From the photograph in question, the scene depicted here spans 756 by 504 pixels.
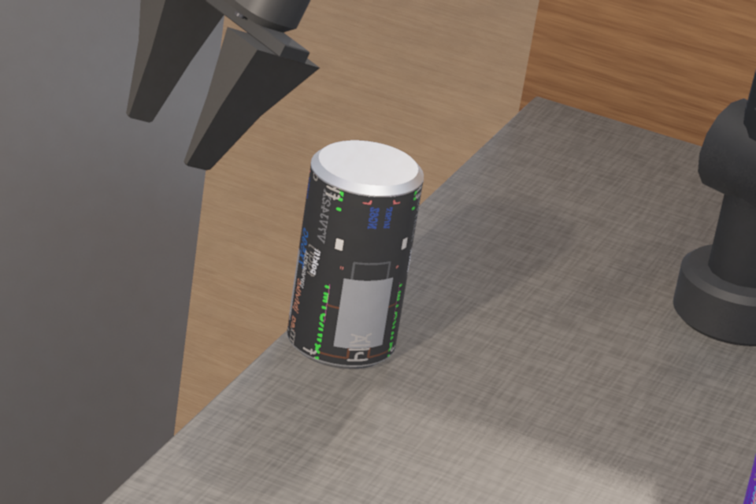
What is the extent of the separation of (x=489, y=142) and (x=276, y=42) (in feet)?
2.377

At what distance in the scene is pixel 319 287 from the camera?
1413mm

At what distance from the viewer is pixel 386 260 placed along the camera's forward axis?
1403 mm

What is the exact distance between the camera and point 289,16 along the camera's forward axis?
104.4 cm

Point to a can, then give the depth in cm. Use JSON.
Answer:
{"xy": [354, 253], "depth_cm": 139.6}

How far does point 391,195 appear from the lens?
1383mm

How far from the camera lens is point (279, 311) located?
3.222 meters

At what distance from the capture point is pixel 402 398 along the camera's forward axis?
141.6 centimetres

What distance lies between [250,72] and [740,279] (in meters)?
0.572

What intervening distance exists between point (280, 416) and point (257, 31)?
0.386 metres

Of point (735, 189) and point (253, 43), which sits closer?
point (253, 43)

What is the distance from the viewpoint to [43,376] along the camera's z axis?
1.832 m

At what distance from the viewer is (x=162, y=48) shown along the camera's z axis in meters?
1.084

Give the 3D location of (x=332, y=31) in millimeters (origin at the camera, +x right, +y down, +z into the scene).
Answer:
(-76, -370, 4091)

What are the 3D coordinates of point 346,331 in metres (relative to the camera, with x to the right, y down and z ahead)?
(-0.018, 0.047, 1.420)

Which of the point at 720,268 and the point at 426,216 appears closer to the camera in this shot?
the point at 720,268

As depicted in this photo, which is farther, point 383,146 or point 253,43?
point 383,146

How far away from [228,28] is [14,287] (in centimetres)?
73.7
